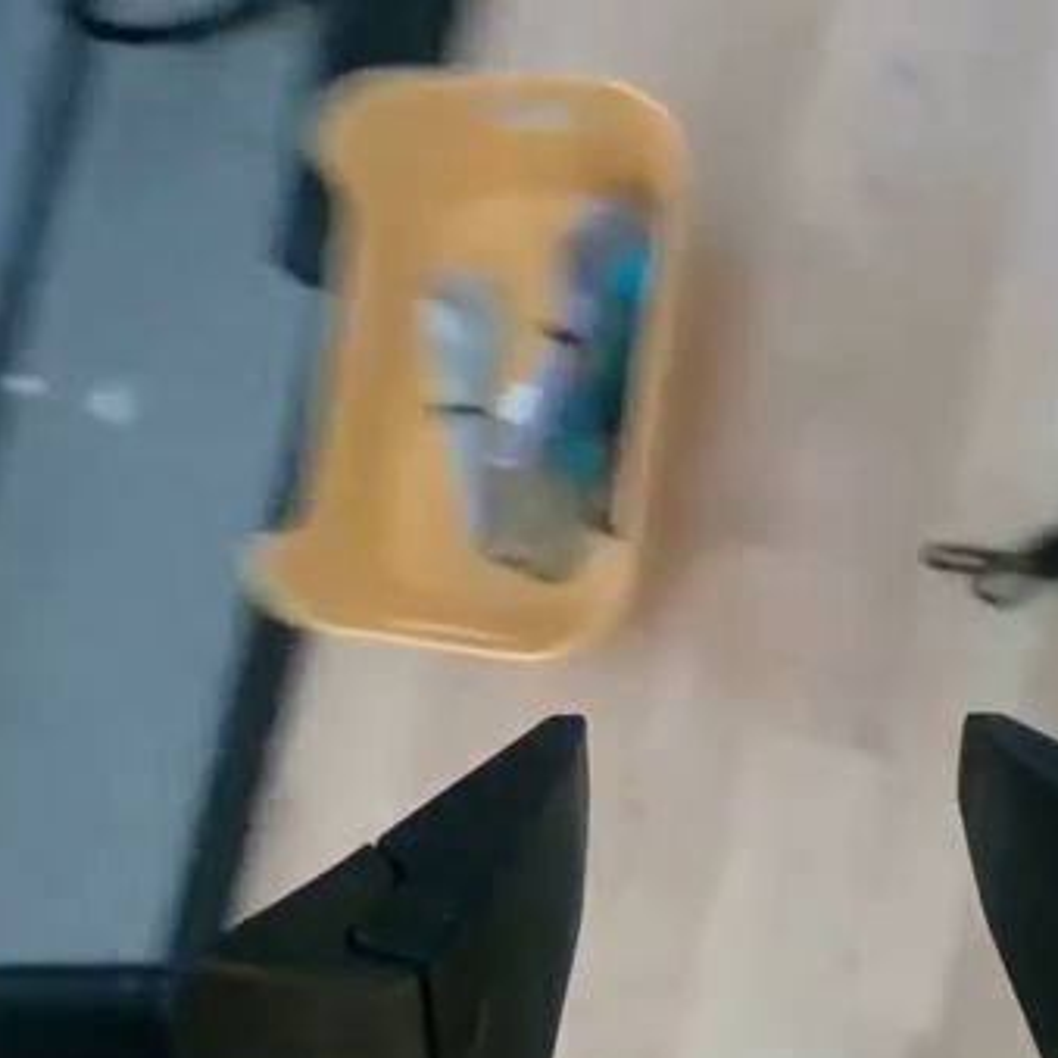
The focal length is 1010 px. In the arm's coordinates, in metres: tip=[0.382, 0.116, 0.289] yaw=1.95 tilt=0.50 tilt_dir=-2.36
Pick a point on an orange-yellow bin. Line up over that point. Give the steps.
Orange-yellow bin: at (463, 157)
Spot straight below the gripper: (864, 702)
Offset right in the picture ≈ -0.152 m
Offset up in the picture ≈ 0.219 m
Picture right, in the arm's axes = (cos(yaw), sin(yaw)) = (cos(1.95), sin(1.95)) = (-0.370, 0.929)
Picture up, in the arm's axes = (-sin(yaw), cos(yaw)) = (-0.929, -0.370)
Move = offset right × picture right + offset up × picture up = -0.152 × (-0.370, 0.929) + 0.219 × (-0.929, -0.370) = (-0.147, -0.222) m
New position = tip + move = (0.382, 0.116) + (-0.147, -0.222) = (0.235, -0.106) m
Distance to move = √((-0.147)² + (-0.222)²) = 0.266 m
Lined up before the move (within 0.02 m)? 0.266 ≥ 0.02, so no
